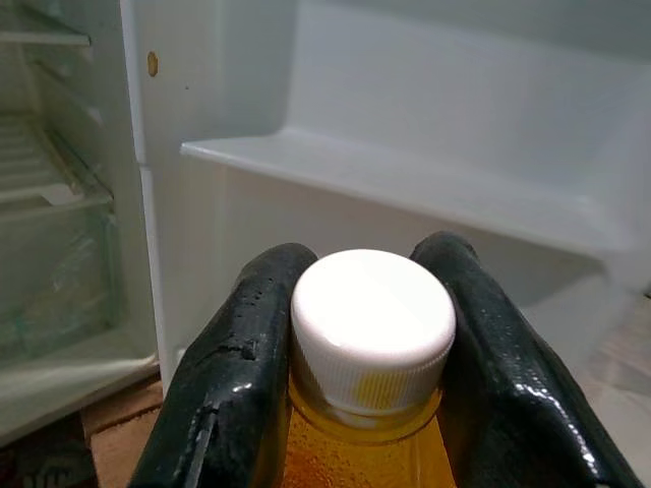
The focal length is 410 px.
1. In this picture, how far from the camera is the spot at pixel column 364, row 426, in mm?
Roughly 67 mm.
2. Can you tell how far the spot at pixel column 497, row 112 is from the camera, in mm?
Roughly 268 mm.
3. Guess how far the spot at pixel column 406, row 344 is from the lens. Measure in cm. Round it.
Roughly 6 cm.
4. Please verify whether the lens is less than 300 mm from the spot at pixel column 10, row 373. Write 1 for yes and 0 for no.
0
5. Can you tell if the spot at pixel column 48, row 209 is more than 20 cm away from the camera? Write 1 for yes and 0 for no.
1
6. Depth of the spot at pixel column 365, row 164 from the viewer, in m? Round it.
Roughly 0.29 m.
